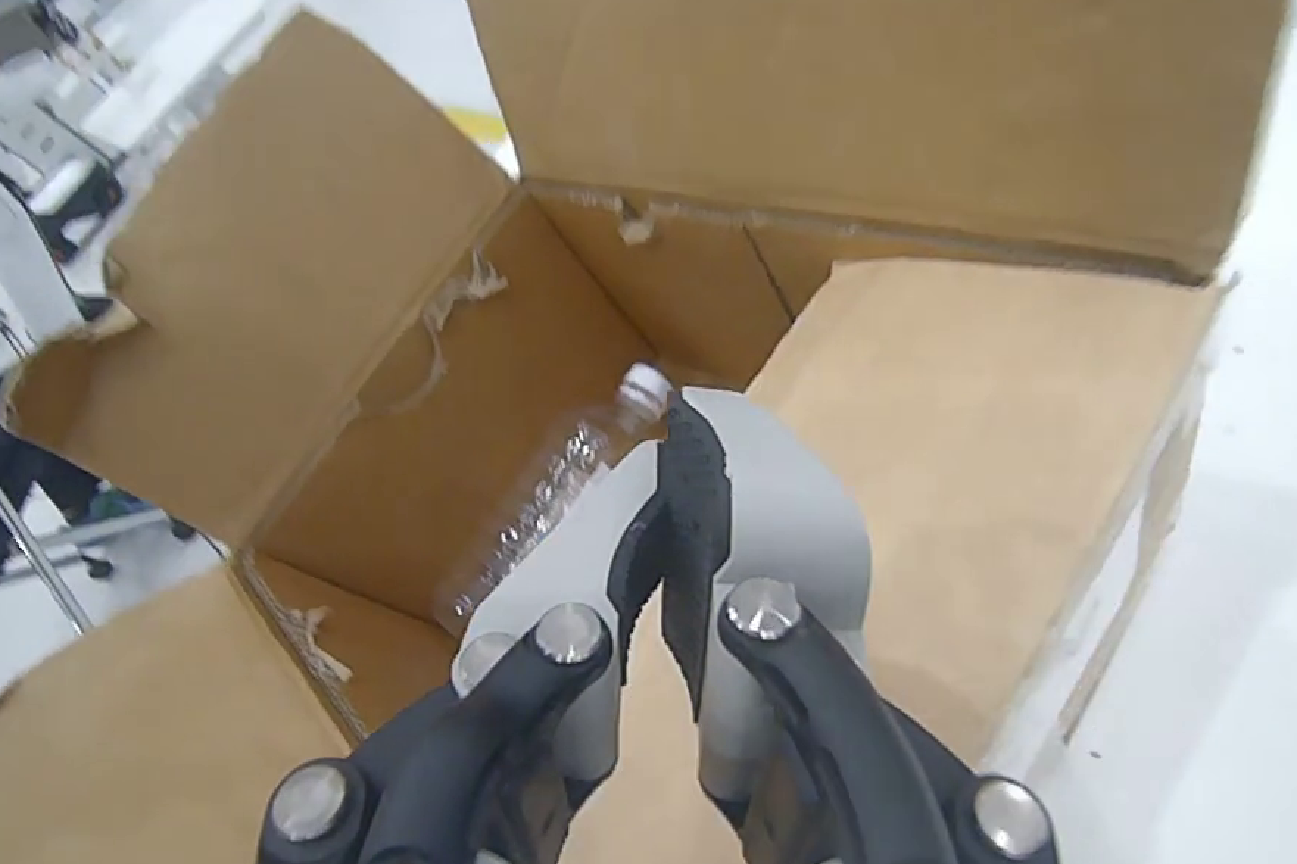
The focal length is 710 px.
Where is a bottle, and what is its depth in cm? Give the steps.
Pixel: (601, 433)
Endpoints: (436, 614), (659, 371)
Size in the image = sqrt((659 - 436)^2 + (614 - 371)^2) = 330 px
Real size: about 18.6 cm
Depth = focal length * real size / size in the image = 710 * 18.6 / 330 = 40.0 cm
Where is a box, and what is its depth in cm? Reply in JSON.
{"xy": [882, 66], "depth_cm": 19.4}
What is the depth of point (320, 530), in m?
0.346
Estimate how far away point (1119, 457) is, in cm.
15.6
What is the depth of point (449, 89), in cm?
242.4
